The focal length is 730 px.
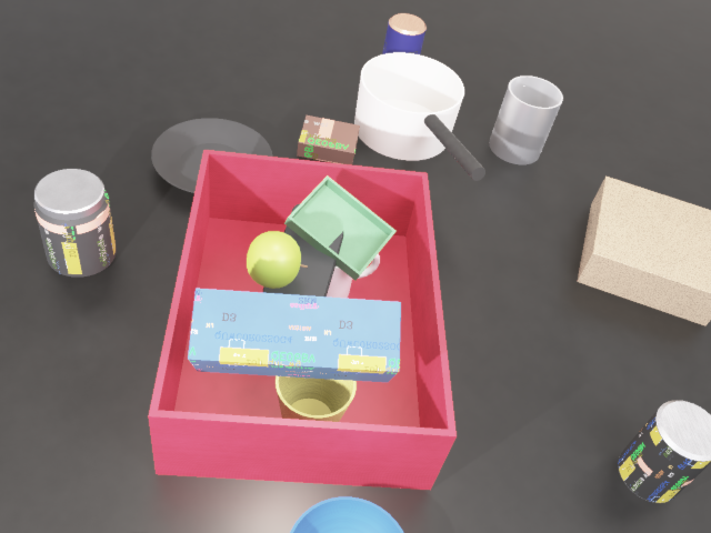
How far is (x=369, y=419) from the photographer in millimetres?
864

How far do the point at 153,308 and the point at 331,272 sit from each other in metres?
0.234

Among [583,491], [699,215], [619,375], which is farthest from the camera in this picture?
[699,215]

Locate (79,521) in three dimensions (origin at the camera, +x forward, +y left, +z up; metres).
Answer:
(0.741, 0.279, -0.257)

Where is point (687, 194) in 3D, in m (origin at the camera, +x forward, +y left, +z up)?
(1.246, -0.563, 0.122)

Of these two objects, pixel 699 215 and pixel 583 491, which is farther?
pixel 699 215

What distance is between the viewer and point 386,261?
1039mm

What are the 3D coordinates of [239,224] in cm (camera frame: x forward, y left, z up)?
(104.6, 16.5, 5.9)

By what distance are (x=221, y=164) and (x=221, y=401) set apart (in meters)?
0.318

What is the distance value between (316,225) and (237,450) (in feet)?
1.001

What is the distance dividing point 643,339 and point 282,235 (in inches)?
20.79

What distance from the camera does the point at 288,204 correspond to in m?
1.030

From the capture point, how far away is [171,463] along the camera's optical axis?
0.767m

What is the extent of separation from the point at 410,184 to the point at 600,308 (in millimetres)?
323

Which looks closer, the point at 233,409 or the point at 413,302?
the point at 233,409

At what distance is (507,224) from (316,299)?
0.488 metres

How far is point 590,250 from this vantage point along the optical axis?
105.0 centimetres

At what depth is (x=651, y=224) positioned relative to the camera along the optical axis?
1082 millimetres

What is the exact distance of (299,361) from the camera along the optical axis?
719mm

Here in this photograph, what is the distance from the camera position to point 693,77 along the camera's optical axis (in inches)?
59.74

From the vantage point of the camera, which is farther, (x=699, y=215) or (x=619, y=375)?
(x=699, y=215)

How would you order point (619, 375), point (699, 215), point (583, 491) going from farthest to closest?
point (699, 215), point (619, 375), point (583, 491)

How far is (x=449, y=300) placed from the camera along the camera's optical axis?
1010 mm
